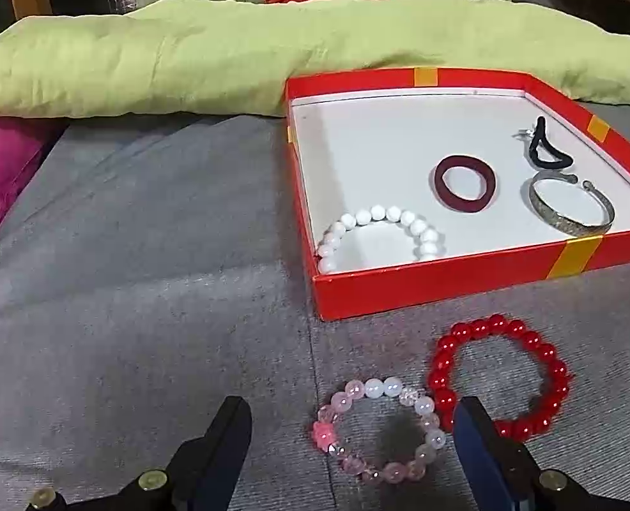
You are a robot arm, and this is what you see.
Prompt: the depth at point column 337, row 298, in cm?
Response: 17.2cm

Prompt: Give an estimate of the distance between point column 151, row 346 and point column 400, row 459. I need it in cm.
Response: 13.1cm

Prompt: What's the camera's distance to point column 318, row 330, in cm?
Response: 17.9cm

Prompt: How far off is point column 161, row 291 from whoever took this picture, in cm?
Response: 20.9cm

Prompt: How much more distant than point column 266, row 405 is point column 151, row 346, in cm?
Response: 3.0cm

